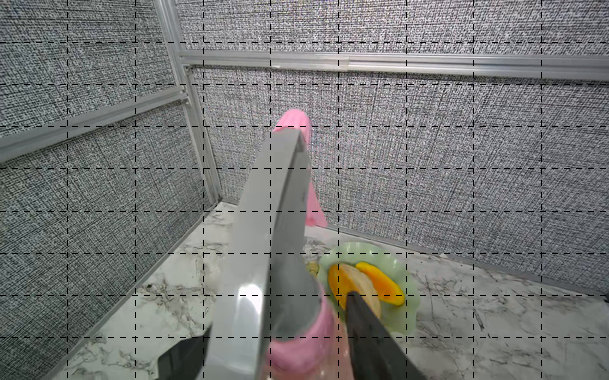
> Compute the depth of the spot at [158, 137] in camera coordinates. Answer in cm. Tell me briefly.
The spot at [158, 137] is at a depth of 61.6 cm.
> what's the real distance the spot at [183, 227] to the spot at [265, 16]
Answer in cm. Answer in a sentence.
A straight line from the spot at [183, 227] to the spot at [265, 16] would be 66.0 cm long.
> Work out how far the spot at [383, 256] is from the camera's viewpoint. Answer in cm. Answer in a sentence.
From where the picture was taken, the spot at [383, 256] is about 55.7 cm away.
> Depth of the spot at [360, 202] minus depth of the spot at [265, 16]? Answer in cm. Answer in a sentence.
Along the viewing axis, the spot at [360, 202] lies beyond the spot at [265, 16] by 15.9 cm.
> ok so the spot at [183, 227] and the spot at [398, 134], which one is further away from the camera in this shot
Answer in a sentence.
As for the spot at [183, 227] and the spot at [398, 134], the farther away is the spot at [183, 227].
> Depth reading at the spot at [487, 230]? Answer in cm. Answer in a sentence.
The z-distance from the camera to the spot at [487, 230] is 55.0 cm.
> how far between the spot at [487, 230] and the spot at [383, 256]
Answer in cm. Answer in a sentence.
Taking depth into account, the spot at [487, 230] and the spot at [383, 256] are 27.5 cm apart.
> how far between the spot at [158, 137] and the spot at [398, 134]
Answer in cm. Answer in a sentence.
Measured in 3D, the distance from the spot at [158, 137] to the spot at [398, 134] is 65.6 cm.
